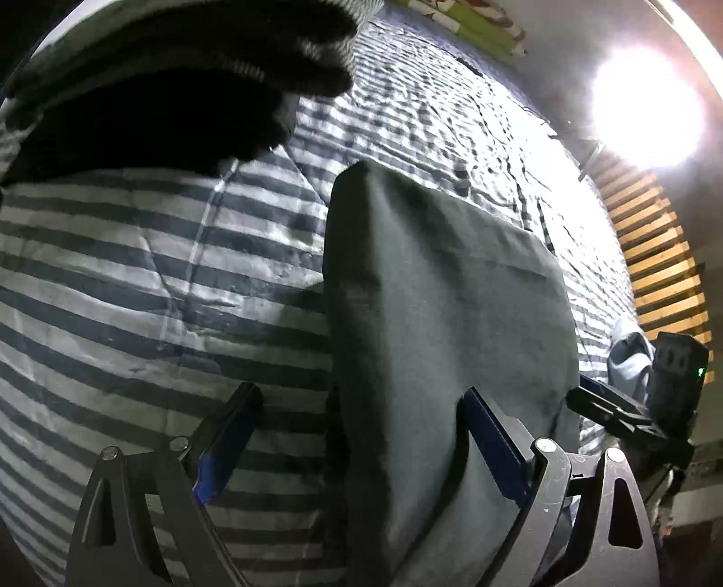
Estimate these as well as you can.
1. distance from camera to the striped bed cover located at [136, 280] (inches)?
4.0 in
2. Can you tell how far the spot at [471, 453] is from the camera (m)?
0.107 m
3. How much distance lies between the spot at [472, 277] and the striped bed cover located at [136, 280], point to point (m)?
0.169 m
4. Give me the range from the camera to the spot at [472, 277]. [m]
0.134 m
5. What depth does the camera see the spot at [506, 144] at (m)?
0.318 m
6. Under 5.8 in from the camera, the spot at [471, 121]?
no
